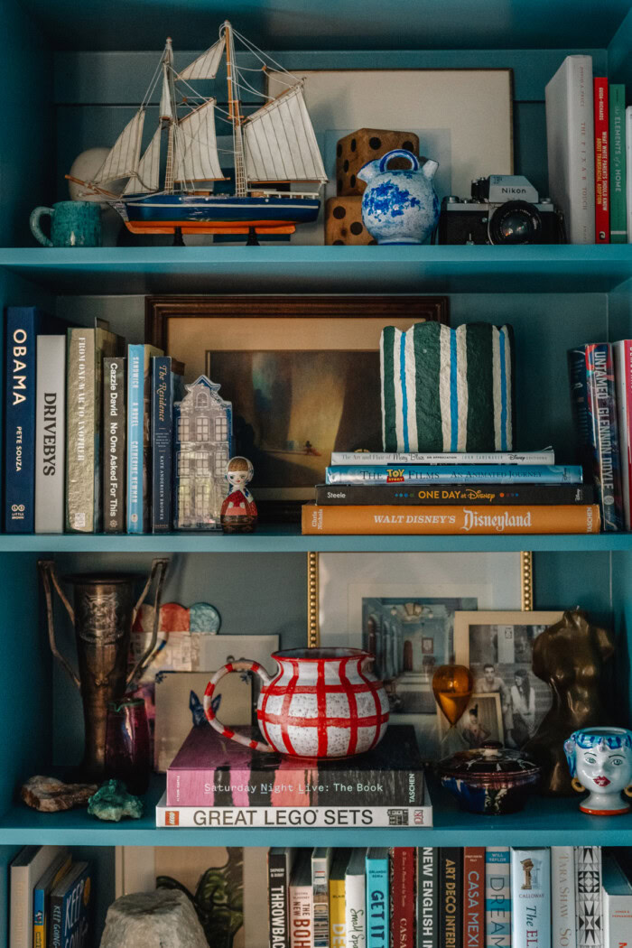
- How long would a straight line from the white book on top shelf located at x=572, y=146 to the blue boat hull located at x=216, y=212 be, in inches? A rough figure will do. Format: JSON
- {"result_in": 18}
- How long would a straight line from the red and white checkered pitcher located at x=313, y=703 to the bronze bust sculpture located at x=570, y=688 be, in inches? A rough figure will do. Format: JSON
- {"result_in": 14}
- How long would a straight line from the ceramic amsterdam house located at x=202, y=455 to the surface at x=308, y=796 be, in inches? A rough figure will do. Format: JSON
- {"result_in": 18}
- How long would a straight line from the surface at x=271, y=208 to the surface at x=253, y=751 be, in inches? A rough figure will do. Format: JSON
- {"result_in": 27}
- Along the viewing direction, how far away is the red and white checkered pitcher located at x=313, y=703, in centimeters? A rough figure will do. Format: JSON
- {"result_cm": 168}
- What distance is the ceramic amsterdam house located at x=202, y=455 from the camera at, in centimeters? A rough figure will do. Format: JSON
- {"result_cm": 177}
